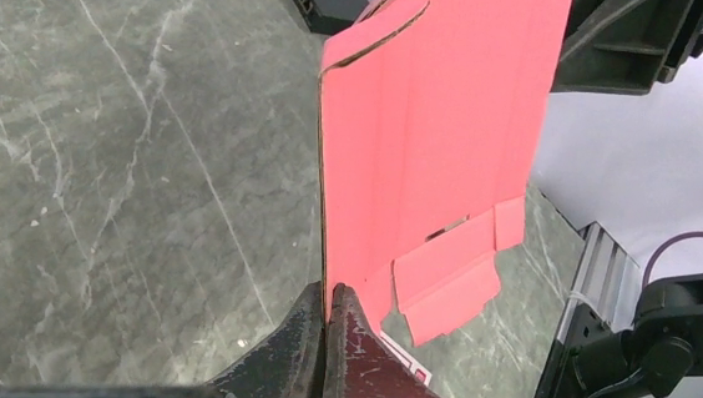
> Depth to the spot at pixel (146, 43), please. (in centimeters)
45.7 centimeters from the camera.
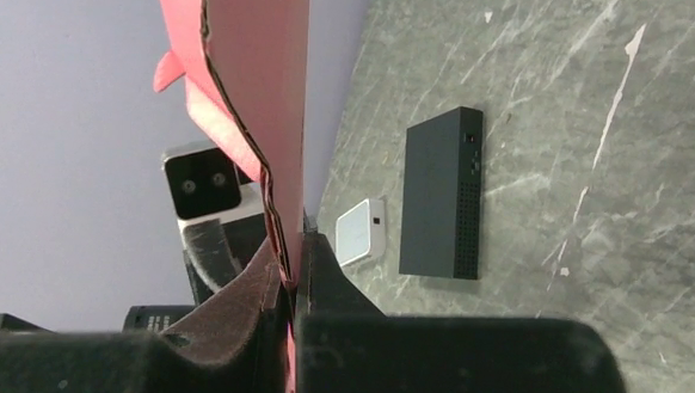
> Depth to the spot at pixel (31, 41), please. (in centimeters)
67.1 centimeters from the camera.
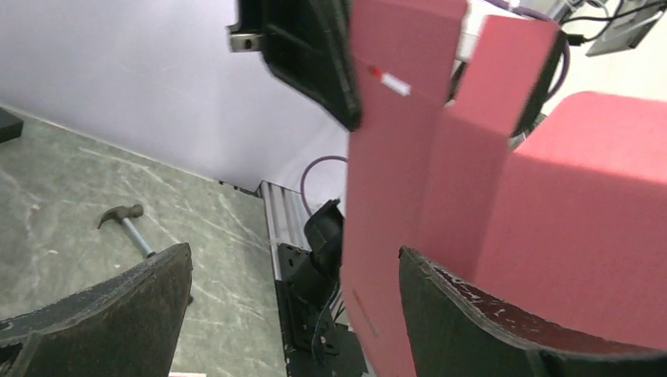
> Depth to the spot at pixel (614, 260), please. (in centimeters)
11.1 centimeters from the camera.
